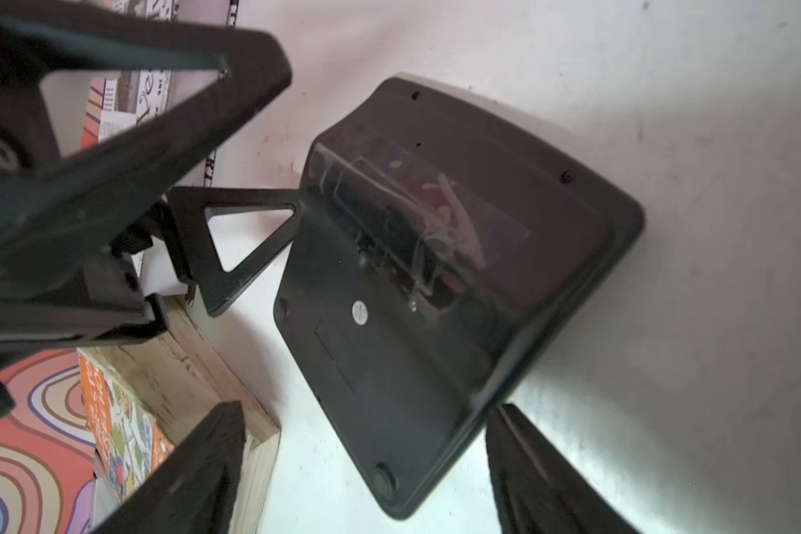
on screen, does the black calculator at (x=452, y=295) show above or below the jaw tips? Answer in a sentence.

In the picture, the black calculator at (x=452, y=295) is above the jaw tips.

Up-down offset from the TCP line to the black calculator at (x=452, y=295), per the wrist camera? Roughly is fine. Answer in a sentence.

The up/down move of the end effector in its own frame that lines it up with the black calculator at (x=452, y=295) is 23 millimetres up.

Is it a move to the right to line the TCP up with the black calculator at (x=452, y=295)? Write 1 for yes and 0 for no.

1

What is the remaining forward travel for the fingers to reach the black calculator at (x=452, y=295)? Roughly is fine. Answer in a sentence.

The fingertips would come level with the black calculator at (x=452, y=295) after a forward move of 25 millimetres.

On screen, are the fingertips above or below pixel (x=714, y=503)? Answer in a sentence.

The fingertips appear above pixel (x=714, y=503) in the image.

